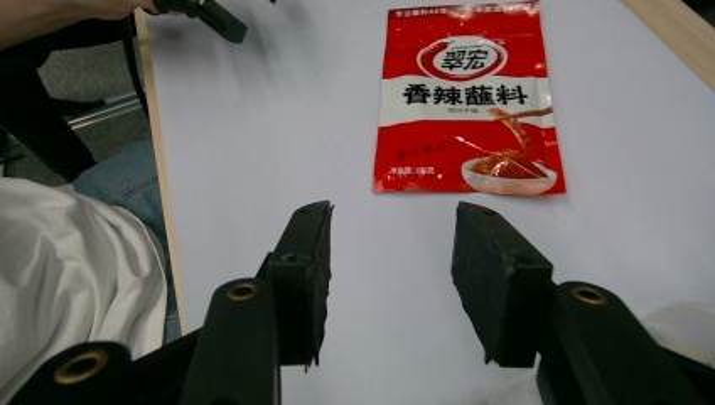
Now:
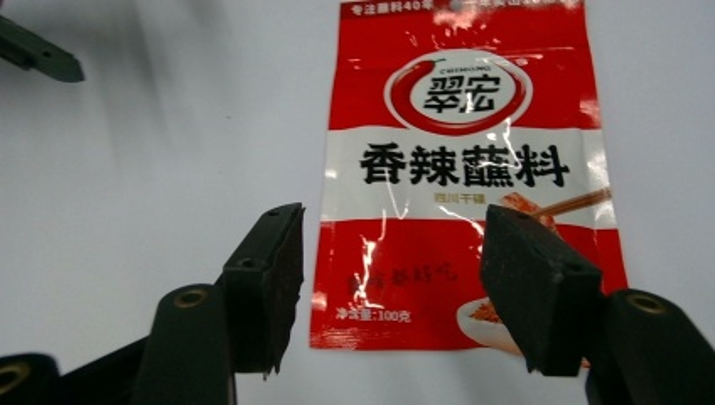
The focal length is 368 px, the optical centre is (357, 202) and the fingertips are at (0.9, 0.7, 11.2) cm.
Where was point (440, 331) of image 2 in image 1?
[452, 179]
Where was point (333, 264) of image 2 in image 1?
[387, 146]
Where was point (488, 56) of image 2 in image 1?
[480, 39]
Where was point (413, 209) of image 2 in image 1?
[436, 116]
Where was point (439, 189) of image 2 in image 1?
[450, 106]
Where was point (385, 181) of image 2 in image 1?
[418, 102]
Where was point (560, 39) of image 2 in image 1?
[525, 30]
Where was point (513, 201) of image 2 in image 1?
[494, 111]
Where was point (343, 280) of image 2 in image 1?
[394, 153]
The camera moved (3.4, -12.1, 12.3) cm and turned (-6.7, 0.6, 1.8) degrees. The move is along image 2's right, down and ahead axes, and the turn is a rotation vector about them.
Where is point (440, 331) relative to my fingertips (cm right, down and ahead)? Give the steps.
Match in image 1: (452, 179)
Lens distortion: small
Without the rotation = (452, 179) rotated by (6.7, -0.6, -1.8) degrees = (448, 132)
Parallax in y = 132 - 331 = -199 px
Pixels from centre = 132 - 202 = -70 px
Depth = (focal length * move down - pixels from centre * move ahead) / parallax = (368 * (-12.1) - (-70) * 12.3) / (-199) = (-4452.8 - (-861)) / (-199) = -3591.8 / (-199) = 18.0 cm
Right of the camera = (x - centre x) * depth / focal length = (440 - 357) * 18.0 / 368 = 4.1 cm
Down from the camera = (y - centre y) * depth / focal length = (331 - 202) * 18.0 / 368 = 6.3 cm
Offset = (right, down, depth) - fingertips = (4.1, 6.3, 18.0) - (0.9, 0.7, 11.2) = (3.2, 5.6, 6.8) cm
Between the fingers? no
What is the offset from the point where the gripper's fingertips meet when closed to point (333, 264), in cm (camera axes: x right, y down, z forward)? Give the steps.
Match in image 1: (387, 146)
Lens distortion: small
Without the rotation = (387, 146) rotated by (6.7, -0.6, -1.8) degrees = (381, 100)
Parallax in y = 100 - 264 = -164 px
Pixels from centre = 100 - 202 = -102 px
Depth = (focal length * move down - pixels from centre * move ahead) / parallax = (368 * (-12.1) - (-102) * 12.3) / (-164) = (-4452.8 - (-1254.6)) / (-164) = -3198.2 / (-164) = 19.5 cm
Right of the camera = (x - centre x) * depth / focal length = (333 - 357) * 19.5 / 368 = -1.3 cm
Down from the camera = (y - centre y) * depth / focal length = (264 - 202) * 19.5 / 368 = 3.3 cm
Offset = (right, down, depth) - fingertips = (-1.3, 3.3, 19.5) - (0.9, 0.7, 11.2) = (-2.2, 2.6, 8.3) cm
Between the fingers? no
